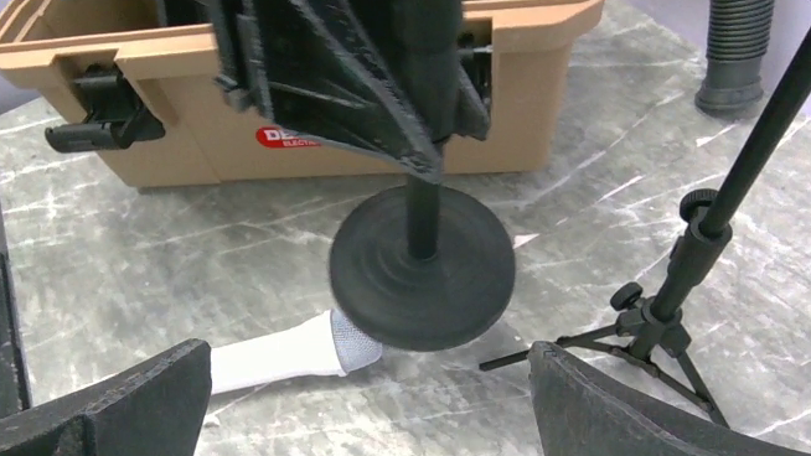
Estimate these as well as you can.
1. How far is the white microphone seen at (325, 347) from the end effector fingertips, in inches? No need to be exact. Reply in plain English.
The separation between the fingertips and the white microphone seen at (325, 347) measures 9 inches.
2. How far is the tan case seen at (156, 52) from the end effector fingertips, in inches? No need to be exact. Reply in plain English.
The separation between the fingertips and the tan case seen at (156, 52) measures 13 inches.
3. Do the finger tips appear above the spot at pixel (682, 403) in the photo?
Yes.
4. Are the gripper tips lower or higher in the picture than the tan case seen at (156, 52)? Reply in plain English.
In the picture, the gripper tips appear lower than the tan case seen at (156, 52).
